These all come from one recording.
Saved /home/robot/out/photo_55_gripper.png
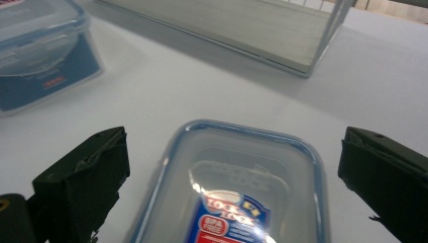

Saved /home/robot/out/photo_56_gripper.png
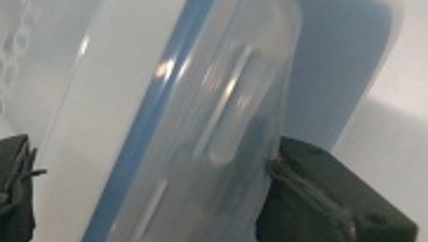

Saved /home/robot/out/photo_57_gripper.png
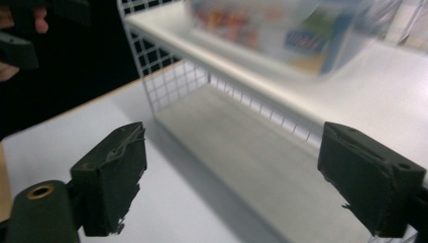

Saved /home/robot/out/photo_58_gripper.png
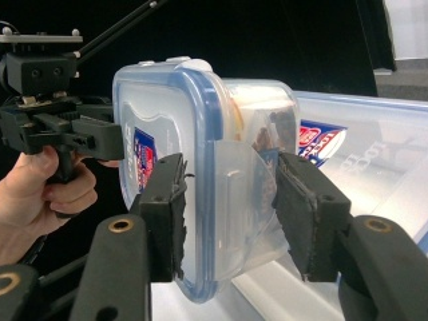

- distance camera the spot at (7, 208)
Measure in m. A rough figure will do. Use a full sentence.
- The distance between the camera and the spot at (7, 208) comes out to 0.24 m.
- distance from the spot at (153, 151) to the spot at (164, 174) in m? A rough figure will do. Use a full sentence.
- The segment joining the spot at (153, 151) and the spot at (164, 174) has a length of 0.08 m.
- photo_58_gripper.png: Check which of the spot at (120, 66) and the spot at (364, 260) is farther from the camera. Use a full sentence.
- Depth comparison of the spot at (120, 66) and the spot at (364, 260): the farther is the spot at (120, 66).
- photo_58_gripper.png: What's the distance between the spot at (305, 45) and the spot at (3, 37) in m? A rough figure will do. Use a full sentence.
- The vector from the spot at (305, 45) to the spot at (3, 37) has a length of 1.42 m.
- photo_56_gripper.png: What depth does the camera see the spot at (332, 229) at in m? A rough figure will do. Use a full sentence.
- The z-distance from the camera to the spot at (332, 229) is 0.08 m.
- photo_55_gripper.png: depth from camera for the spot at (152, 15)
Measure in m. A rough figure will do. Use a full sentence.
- The depth of the spot at (152, 15) is 0.34 m.
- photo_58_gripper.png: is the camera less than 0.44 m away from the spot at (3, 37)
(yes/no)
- Yes
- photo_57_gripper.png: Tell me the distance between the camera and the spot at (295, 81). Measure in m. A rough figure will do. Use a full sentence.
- Along the camera's viewing axis, the spot at (295, 81) is 0.18 m out.
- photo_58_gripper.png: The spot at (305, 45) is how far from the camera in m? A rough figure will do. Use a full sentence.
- The spot at (305, 45) lies at roughly 1.41 m from the camera.
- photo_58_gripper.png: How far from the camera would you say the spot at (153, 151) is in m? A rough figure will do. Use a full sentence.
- From the lens, the spot at (153, 151) is about 0.17 m away.
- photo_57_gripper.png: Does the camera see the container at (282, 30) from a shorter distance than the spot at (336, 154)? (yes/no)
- No
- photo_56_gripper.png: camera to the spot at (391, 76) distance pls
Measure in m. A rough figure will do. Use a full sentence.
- From the lens, the spot at (391, 76) is about 0.17 m away.
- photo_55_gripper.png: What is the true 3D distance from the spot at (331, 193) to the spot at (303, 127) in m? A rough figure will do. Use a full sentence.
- The spot at (331, 193) and the spot at (303, 127) are 0.06 m apart.
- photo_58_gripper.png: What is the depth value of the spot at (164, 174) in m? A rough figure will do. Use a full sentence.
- The spot at (164, 174) is at a depth of 0.09 m.
